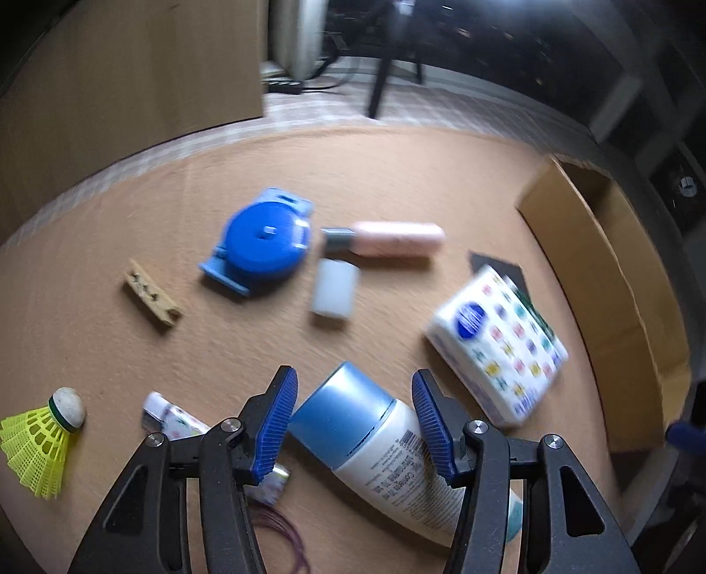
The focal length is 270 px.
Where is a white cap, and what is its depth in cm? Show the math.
Pixel: (335, 287)
Edge pixels: (328, 318), (340, 260)
Span in pixels = √((340 - 328)² + (318 - 260)²) = 59 px
Real span ≈ 3.3 cm
Distance = focal length × real span / span in pixels = 270 × 3.3 / 59 = 15.1 cm
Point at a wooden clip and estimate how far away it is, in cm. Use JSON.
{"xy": [152, 293], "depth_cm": 12.9}
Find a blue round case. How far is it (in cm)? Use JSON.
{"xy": [260, 243], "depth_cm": 14.4}
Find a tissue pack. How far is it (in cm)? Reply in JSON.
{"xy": [499, 344], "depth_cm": 12.7}
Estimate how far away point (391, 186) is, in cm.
20.1
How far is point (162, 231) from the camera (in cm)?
15.8
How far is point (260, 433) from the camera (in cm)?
7.7
